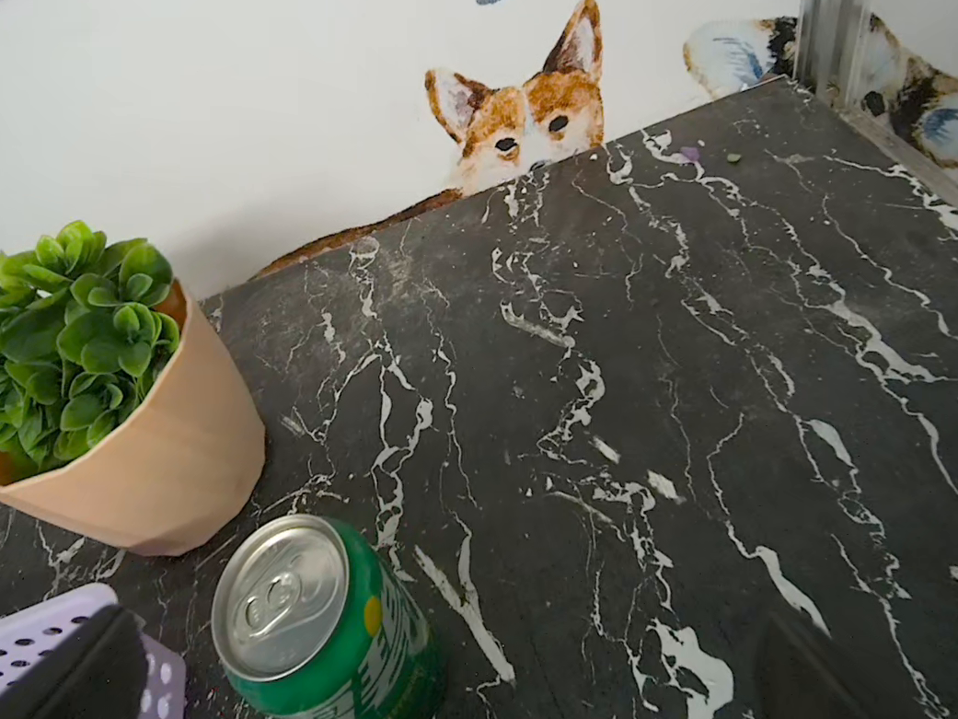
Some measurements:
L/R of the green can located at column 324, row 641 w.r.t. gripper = left
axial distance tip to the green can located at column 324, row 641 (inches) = 3.0
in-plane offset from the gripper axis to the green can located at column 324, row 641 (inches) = 1.7 to the left / 4.3 down
